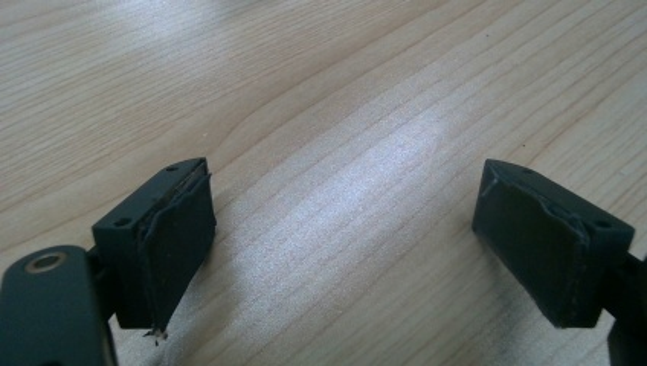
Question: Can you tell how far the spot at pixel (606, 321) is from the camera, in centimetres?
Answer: 8.9 centimetres

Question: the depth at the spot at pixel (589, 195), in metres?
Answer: 0.111 metres

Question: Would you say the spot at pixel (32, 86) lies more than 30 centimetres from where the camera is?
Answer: no

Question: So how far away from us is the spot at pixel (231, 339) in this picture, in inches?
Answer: 3.6 inches

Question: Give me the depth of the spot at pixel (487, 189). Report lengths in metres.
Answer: 0.082 metres

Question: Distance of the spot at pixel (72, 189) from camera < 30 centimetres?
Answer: yes

